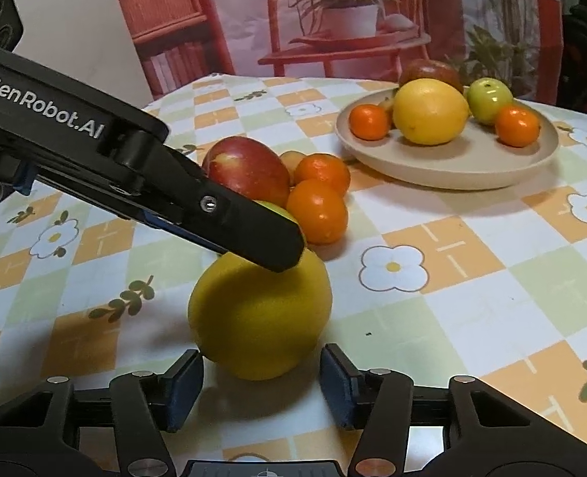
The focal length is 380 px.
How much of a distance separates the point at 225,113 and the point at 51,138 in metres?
0.429

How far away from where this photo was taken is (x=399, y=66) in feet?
3.079

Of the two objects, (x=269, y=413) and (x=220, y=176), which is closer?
(x=269, y=413)

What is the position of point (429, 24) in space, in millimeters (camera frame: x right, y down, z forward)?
(371, -575, 878)

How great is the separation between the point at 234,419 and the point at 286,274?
0.071 meters

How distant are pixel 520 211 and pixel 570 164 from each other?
104 millimetres

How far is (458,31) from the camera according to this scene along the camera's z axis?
0.894 m

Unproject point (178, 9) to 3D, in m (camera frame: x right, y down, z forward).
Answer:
(-0.256, -0.545, 0.765)

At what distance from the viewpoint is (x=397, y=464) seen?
2.27 inches

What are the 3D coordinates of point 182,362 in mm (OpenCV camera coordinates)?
(-35, 39, 115)

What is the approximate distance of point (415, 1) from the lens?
836 millimetres

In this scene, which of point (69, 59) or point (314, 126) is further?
point (69, 59)

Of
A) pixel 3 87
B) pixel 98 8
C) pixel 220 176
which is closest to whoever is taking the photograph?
pixel 3 87

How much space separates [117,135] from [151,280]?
0.170 metres

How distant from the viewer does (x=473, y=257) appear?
20.6 centimetres

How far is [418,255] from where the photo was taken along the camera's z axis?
217 millimetres

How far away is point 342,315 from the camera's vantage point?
0.629 ft

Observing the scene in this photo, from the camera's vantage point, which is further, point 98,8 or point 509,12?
point 98,8

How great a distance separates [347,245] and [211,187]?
5.21 inches

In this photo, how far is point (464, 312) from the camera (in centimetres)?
17.8

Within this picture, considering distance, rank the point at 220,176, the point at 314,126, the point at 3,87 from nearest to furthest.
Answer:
the point at 3,87 < the point at 220,176 < the point at 314,126

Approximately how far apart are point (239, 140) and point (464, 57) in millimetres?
985

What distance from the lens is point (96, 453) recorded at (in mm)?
139
